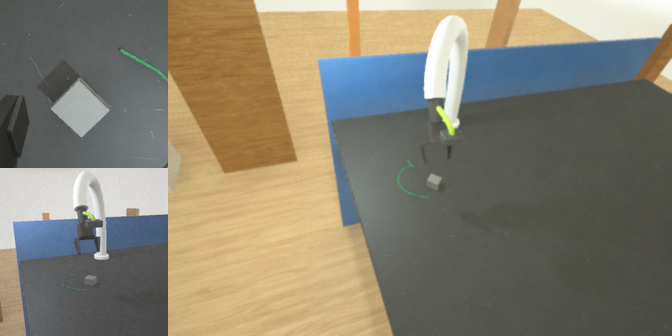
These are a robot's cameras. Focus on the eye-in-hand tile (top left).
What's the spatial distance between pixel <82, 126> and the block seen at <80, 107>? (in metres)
0.018m.
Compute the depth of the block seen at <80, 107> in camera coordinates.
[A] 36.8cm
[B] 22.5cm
[B] 22.5cm
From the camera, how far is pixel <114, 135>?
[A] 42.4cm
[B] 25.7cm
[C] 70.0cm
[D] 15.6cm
[B] 25.7cm
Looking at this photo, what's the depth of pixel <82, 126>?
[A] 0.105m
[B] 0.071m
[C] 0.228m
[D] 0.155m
[C] 0.228m
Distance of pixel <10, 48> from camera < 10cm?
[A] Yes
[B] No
[B] No
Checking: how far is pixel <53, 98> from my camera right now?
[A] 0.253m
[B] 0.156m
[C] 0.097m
[A] 0.253m
